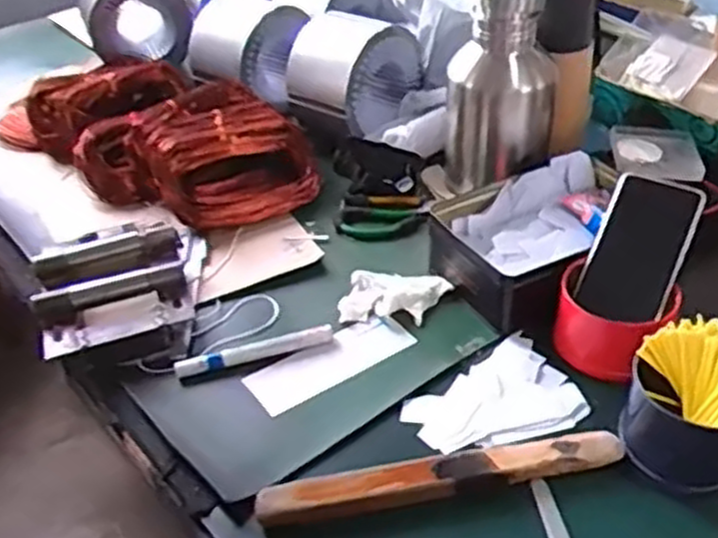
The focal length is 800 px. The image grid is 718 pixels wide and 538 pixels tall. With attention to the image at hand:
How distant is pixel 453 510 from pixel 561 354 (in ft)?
0.616

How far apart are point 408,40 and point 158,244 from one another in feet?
1.328

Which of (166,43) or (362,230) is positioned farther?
(166,43)

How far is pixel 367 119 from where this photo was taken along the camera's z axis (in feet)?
3.287

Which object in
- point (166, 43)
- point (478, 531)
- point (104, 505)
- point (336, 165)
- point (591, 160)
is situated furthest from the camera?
point (104, 505)

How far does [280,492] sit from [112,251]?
0.361m

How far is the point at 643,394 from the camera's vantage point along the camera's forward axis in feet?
1.963

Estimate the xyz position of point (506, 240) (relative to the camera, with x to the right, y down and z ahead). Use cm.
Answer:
(15.0, -2.9, 80.0)

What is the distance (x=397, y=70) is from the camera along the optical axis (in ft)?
3.312

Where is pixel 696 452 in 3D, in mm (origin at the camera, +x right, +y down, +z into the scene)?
(252, 137, 583)

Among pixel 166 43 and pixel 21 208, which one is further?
pixel 166 43

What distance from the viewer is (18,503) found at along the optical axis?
66.52 inches

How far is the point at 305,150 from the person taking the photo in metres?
0.961

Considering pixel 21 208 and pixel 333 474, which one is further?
pixel 21 208

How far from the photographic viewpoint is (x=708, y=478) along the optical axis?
0.580 metres

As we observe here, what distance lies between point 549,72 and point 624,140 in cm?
14.1

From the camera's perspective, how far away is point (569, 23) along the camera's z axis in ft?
3.010

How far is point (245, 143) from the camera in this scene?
96.5 cm

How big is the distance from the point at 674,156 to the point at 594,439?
1.406ft

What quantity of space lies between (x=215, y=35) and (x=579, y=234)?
609 mm

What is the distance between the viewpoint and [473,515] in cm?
58.9

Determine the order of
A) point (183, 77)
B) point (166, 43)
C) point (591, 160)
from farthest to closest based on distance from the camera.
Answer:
point (166, 43), point (183, 77), point (591, 160)

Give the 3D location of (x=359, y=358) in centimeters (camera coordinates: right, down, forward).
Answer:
(0.1, 8.3, 73.5)
